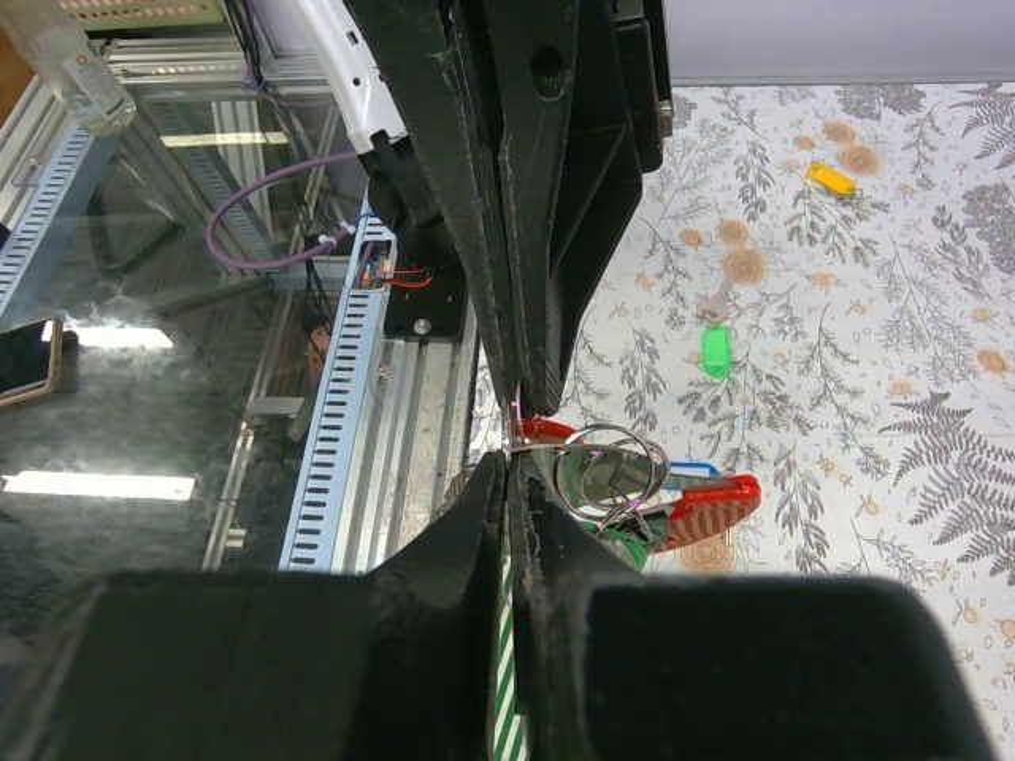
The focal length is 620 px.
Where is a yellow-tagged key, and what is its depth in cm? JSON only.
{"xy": [819, 173], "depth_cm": 59.8}
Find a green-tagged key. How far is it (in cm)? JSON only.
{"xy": [717, 341], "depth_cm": 52.0}
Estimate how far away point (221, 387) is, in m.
0.539
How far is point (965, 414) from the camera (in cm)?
48.1
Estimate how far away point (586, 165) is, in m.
0.159
